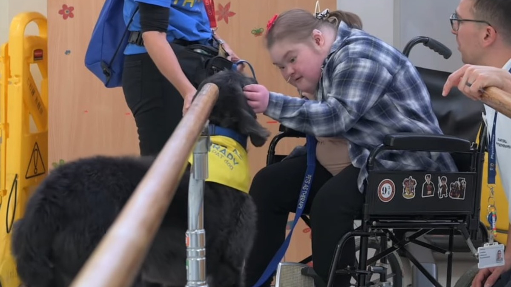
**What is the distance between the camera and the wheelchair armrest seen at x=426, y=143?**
Approx. 2.55 meters.

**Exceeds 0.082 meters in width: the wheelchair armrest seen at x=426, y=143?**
No.

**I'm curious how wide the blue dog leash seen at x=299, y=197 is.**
Approx. 0.03 meters.

